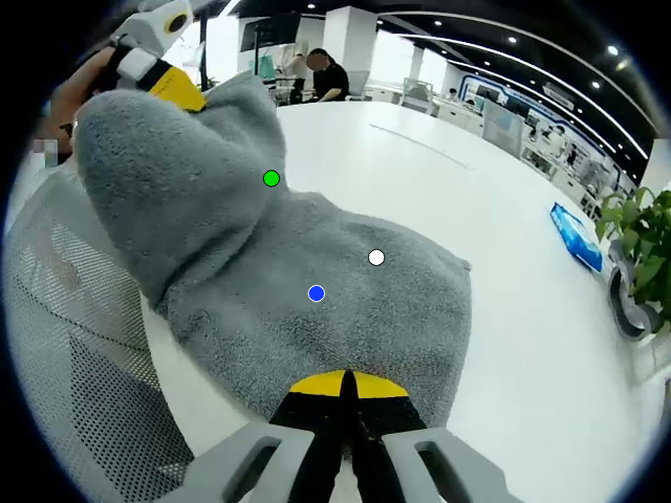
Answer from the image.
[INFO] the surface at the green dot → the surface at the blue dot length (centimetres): 9.5
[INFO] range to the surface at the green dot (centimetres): 15.3
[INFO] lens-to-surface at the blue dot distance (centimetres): 13.6
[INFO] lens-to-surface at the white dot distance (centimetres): 15.1
